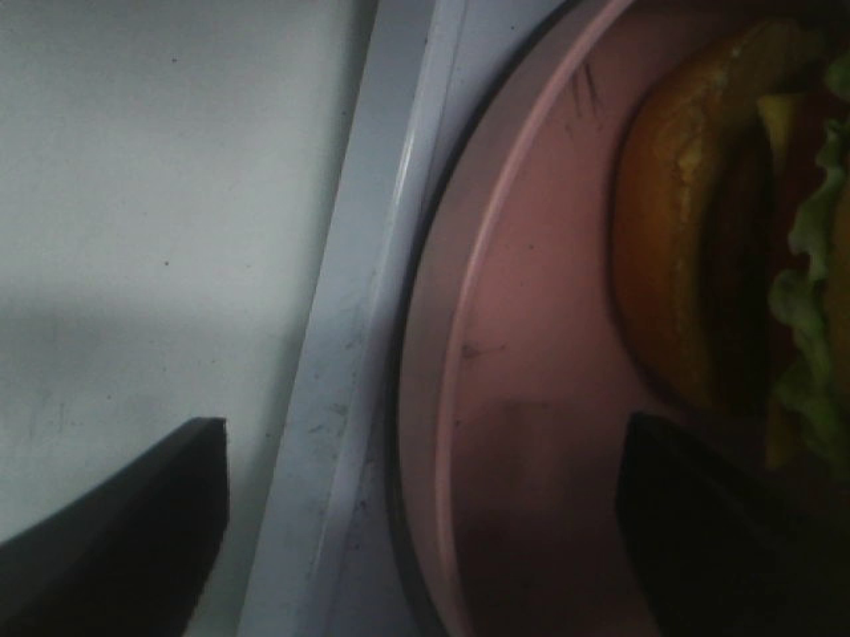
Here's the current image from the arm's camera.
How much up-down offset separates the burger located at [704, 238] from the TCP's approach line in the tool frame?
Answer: 2.4 cm up
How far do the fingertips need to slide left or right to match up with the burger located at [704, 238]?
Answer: 7.3 cm right
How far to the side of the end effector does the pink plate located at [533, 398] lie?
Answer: 3.1 cm right
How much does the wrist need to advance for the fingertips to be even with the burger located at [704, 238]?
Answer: 6.3 cm
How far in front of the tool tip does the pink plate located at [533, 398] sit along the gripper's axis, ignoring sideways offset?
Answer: 5.9 cm
